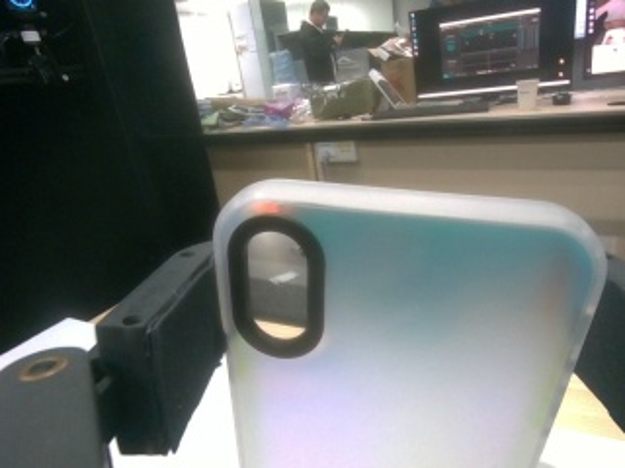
Say which is more distant from the camera: point (x=229, y=219) or point (x=256, y=151).
A) point (x=229, y=219)
B) point (x=256, y=151)
-> B
How distant is point (x=256, y=151) from point (x=233, y=110)?
A) 0.15 metres
B) 0.60 metres
C) 0.30 metres
-> C
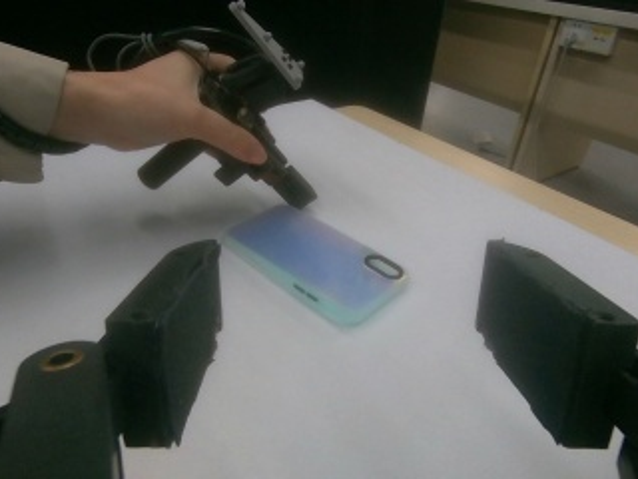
Say which is more distant from the camera: point (x=236, y=142) or point (x=10, y=444).
A) point (x=10, y=444)
B) point (x=236, y=142)
-> B
How distant is point (x=302, y=330) from point (x=236, y=142)?
A) 0.15 metres
B) 0.57 metres
C) 0.29 metres
-> A
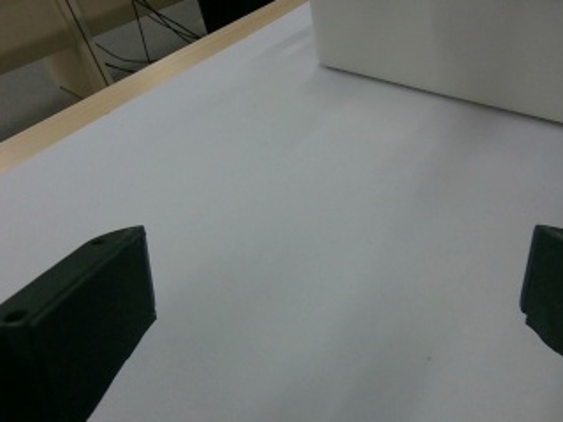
Say which is more distant from the camera: point (x=73, y=25) or point (x=157, y=43).
A) point (x=73, y=25)
B) point (x=157, y=43)
-> B
How distant is point (x=157, y=43) from point (x=53, y=204)?
A) 8.53 metres
B) 3.99 metres
C) 0.87 metres
D) 1.86 metres
-> D
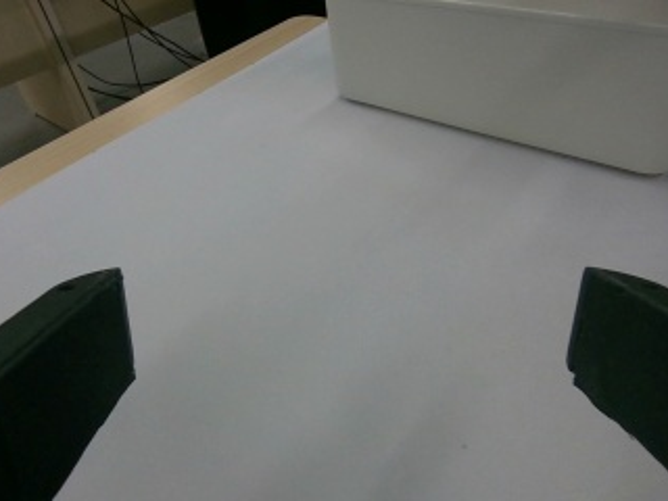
Say which is more distant from the camera: point (x=266, y=209) or point (x=493, y=472).
A) point (x=493, y=472)
B) point (x=266, y=209)
-> B
How distant is point (x=211, y=362) from point (x=652, y=464)?
A) 0.20 metres
B) 0.42 metres
C) 0.90 metres
-> A
